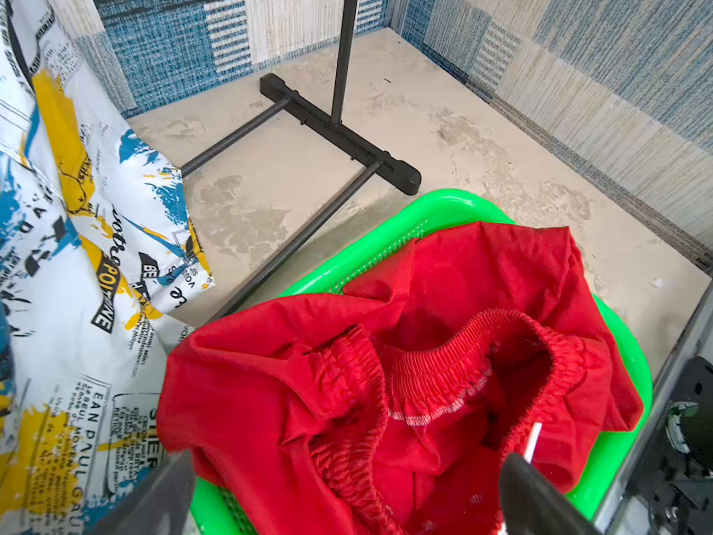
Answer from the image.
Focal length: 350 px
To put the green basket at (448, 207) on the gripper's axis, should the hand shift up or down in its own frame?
down
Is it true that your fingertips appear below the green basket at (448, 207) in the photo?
yes
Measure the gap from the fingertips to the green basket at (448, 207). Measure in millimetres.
358 mm
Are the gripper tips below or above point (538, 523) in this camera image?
above
